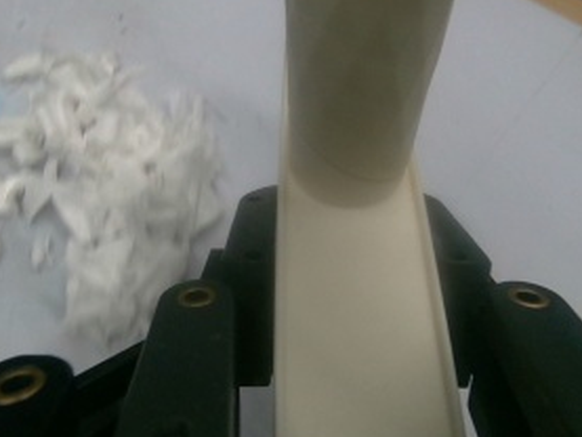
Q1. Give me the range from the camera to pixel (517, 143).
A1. 27.3 centimeters

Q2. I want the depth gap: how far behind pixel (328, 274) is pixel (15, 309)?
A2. 9.8 centimeters

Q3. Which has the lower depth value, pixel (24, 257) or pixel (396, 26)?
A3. pixel (396, 26)

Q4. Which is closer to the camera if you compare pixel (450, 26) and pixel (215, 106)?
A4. pixel (215, 106)

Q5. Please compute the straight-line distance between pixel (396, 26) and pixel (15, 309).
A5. 17.8 centimeters

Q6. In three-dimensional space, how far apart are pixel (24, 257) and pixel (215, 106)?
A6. 12.1 centimeters

